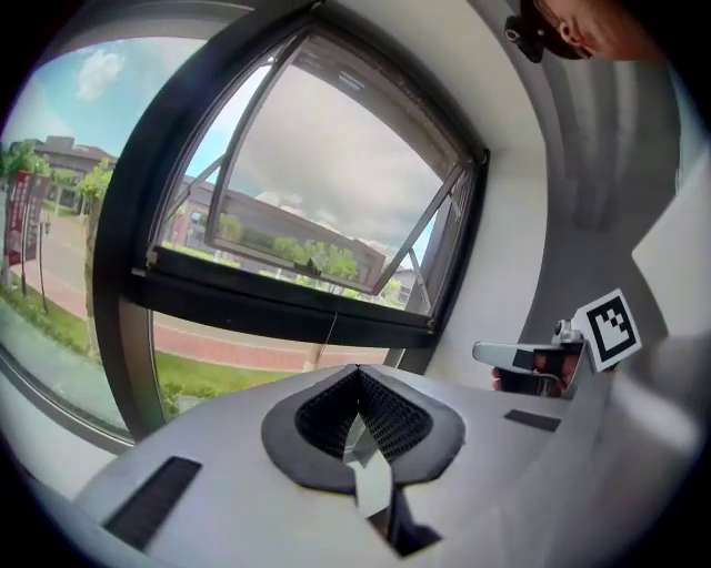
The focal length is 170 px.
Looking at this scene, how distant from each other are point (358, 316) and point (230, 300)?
282mm

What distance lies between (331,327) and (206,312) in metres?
0.261

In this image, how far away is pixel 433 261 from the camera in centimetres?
66.8

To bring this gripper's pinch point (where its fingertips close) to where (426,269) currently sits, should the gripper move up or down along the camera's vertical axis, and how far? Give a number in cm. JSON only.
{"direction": "up", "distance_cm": 12.0}

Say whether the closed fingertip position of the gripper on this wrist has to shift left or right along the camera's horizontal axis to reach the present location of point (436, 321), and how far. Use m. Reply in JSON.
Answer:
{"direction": "right", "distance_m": 0.290}

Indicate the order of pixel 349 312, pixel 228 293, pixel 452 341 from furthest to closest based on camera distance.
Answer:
1. pixel 452 341
2. pixel 349 312
3. pixel 228 293

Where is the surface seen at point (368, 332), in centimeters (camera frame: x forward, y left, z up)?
(43.7, -3.1, -12.8)

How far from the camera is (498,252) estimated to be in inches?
18.92

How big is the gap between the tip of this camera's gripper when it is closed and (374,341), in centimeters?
36.8

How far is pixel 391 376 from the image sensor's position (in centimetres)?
8.8

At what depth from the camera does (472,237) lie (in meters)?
0.564

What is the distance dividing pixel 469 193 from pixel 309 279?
2.499 ft

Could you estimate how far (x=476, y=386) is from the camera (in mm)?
427

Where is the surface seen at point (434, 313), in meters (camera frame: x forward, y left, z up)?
(0.588, -0.292, -0.109)

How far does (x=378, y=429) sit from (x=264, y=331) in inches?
11.89

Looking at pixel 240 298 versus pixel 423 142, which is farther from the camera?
pixel 423 142

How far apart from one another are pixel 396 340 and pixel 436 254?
404mm

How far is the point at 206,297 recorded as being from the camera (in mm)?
240

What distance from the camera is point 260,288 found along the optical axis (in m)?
0.290

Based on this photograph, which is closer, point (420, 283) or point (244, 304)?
point (244, 304)

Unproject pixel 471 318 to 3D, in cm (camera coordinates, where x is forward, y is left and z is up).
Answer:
(51.2, -40.0, -12.1)

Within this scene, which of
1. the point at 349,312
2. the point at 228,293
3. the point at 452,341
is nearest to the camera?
the point at 228,293

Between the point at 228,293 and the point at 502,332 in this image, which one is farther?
the point at 502,332

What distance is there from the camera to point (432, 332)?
591mm

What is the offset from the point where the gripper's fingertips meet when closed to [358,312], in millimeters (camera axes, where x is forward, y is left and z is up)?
(296, 4, -15)

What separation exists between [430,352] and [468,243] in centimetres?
44.9

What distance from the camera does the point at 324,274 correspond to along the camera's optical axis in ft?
2.329
